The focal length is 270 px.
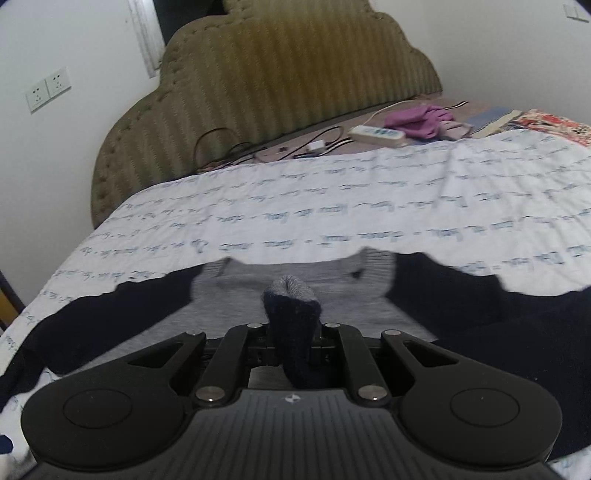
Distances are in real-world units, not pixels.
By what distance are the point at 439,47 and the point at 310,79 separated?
1.237 meters

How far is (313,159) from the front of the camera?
0.536 m

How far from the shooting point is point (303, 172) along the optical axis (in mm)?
493

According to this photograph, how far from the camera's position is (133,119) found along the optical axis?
70.5 centimetres

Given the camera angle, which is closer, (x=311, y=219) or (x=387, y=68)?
(x=311, y=219)

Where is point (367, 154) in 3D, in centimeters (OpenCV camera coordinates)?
(14.9, -18.4, 51.5)

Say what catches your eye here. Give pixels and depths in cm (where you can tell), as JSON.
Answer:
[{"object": "sleeve cuff", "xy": [293, 306]}, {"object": "power strip", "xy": [376, 133], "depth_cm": 72.0}, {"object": "purple cloth", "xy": [421, 120], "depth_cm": 70.6}]

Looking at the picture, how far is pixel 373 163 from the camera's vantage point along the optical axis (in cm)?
46.5

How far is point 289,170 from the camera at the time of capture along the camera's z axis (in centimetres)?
51.4

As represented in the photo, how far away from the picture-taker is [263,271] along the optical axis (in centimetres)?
28.3

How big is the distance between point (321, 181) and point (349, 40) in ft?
3.422

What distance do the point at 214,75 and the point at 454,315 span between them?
0.961 m

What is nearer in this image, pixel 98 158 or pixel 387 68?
pixel 98 158

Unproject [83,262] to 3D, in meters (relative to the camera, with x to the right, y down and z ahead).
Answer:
(-0.404, 0.029, 0.426)

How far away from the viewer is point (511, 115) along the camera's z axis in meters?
0.841

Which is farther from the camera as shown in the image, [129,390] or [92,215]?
[92,215]

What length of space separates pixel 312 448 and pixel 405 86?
1708mm

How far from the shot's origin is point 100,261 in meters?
0.418
